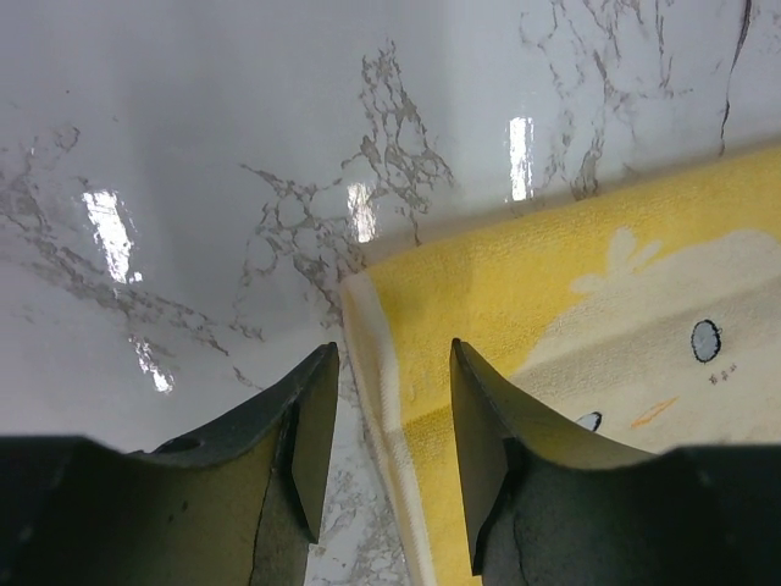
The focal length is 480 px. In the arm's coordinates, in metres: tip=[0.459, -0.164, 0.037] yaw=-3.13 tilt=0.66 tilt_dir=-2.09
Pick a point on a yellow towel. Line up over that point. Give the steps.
Yellow towel: at (625, 305)
Where the gripper would land: (381, 342)
Error right in the picture ≈ 0.112 m
Error up in the picture ≈ -0.005 m (measured in the arm's xy plane; from this camera angle, the point appears above the landing spot)
Picture right, in the arm's axes = (cos(yaw), sin(yaw)) = (cos(-3.13), sin(-3.13)) = (-1.000, -0.012)
Picture up, in the arm's axes = (-sin(yaw), cos(yaw)) = (0.012, -1.000)
Move = error right × picture right + error up × picture up = 0.112 × (-1.000, -0.012) + (-0.005) × (0.012, -1.000) = (-0.112, 0.004) m
New position = tip + move = (0.459, -0.164) + (-0.112, 0.004) = (0.347, -0.160) m
Length of the move = √((-0.112)² + 0.004²) = 0.112 m
Already lined up (within 0.02 m)? 0.112 ≥ 0.02, so no
